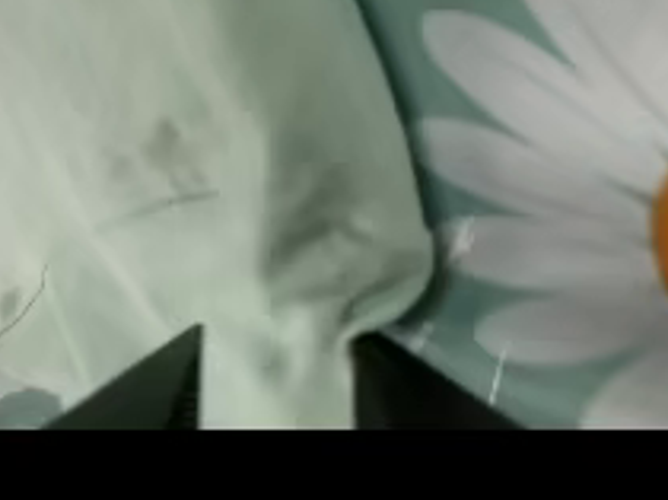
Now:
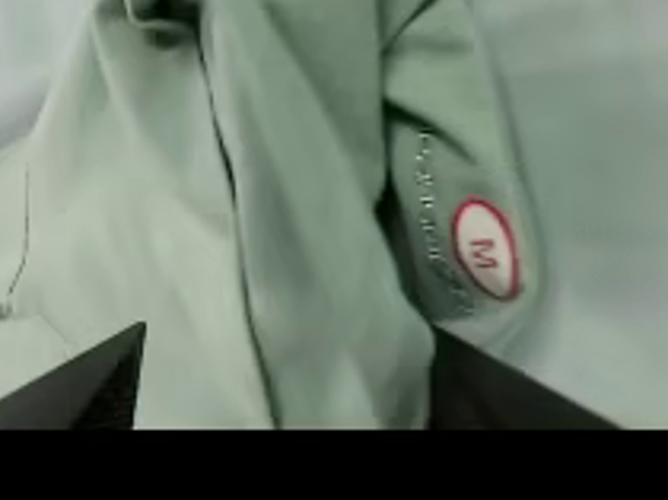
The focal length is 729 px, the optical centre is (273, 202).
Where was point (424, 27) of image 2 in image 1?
out of view
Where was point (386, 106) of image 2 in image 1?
out of view
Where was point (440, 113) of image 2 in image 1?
out of view
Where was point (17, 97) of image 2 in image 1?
out of view
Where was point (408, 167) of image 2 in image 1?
out of view
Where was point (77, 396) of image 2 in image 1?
on the gripper
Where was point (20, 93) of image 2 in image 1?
out of view
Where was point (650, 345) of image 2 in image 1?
out of view
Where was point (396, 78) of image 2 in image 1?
out of view
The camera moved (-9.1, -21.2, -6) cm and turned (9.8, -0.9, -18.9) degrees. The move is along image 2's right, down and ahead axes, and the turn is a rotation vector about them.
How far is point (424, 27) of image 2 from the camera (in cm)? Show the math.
Same point in image 1: out of view, so can't triangulate
Depth ~ 18.0 cm
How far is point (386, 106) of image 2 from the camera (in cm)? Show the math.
Same point in image 1: out of view, so can't triangulate
Depth ~ 18.8 cm
